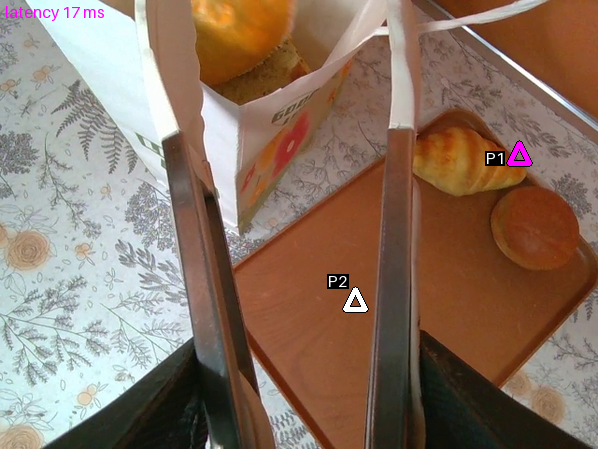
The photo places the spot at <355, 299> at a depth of 39 centimeters.
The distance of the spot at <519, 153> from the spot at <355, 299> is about 29 centimeters.
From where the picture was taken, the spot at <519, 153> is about 46 centimeters away.
